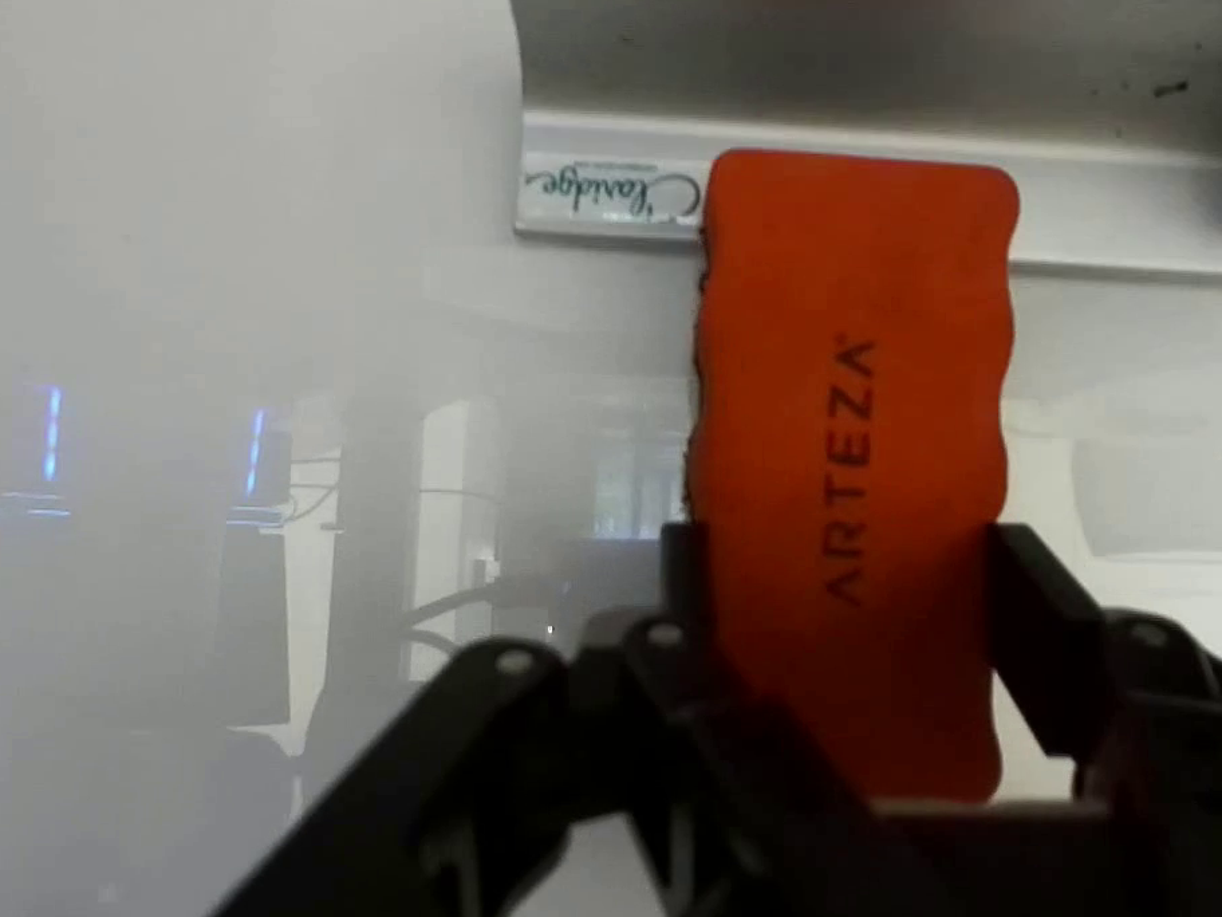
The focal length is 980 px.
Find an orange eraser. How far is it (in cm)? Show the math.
Location: (856, 445)
Endpoints: (688, 471), (1007, 480)
Size in the image = √((1007 − 688)² + (480 − 471)²) = 319 px
Real size ≈ 5.3 cm
Distance from the camera = focal length × real size ÷ size in the image = 980 × 5.3 ÷ 319 = 16.3 cm
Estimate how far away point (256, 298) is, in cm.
21.1
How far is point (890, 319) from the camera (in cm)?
16.7
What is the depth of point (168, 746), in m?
0.208
